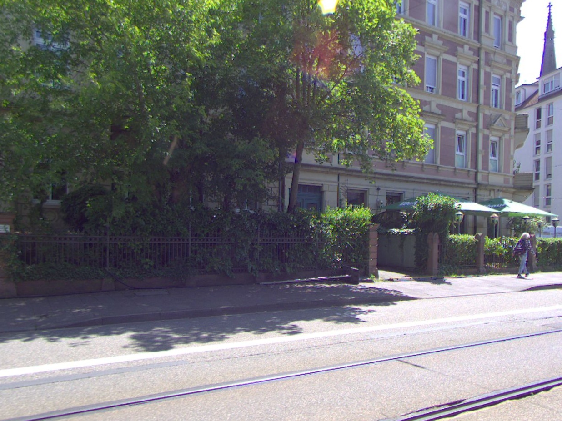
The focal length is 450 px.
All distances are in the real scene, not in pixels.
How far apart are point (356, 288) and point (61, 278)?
7.14m

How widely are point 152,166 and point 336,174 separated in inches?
431

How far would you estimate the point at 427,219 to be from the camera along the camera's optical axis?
16.4 metres

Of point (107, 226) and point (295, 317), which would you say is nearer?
point (295, 317)

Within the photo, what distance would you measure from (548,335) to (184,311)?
6.07 meters

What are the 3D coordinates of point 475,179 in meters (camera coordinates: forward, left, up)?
(26.52, -11.27, 1.71)

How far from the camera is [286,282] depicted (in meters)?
12.3

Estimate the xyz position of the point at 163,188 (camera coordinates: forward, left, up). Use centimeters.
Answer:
(1141, 302, 54)

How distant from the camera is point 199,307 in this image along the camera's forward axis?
337 inches

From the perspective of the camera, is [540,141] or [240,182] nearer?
[240,182]

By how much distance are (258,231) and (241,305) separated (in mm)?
3632

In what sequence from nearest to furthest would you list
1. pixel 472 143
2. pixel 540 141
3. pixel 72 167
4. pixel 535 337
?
pixel 535 337 → pixel 72 167 → pixel 472 143 → pixel 540 141

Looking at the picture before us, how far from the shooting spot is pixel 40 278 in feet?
30.6

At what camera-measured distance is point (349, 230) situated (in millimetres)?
13887

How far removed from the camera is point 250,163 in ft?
37.4

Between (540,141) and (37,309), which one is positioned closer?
(37,309)

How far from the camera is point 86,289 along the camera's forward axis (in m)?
9.78

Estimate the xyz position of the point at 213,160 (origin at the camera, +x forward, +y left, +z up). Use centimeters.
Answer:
(1099, 166, 117)

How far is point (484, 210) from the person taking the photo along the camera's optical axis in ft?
80.1

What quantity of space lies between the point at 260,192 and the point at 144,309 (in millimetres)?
5161

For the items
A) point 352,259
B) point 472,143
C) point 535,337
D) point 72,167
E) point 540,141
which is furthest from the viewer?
point 540,141

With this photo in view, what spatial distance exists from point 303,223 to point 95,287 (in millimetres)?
5947

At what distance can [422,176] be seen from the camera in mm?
23889
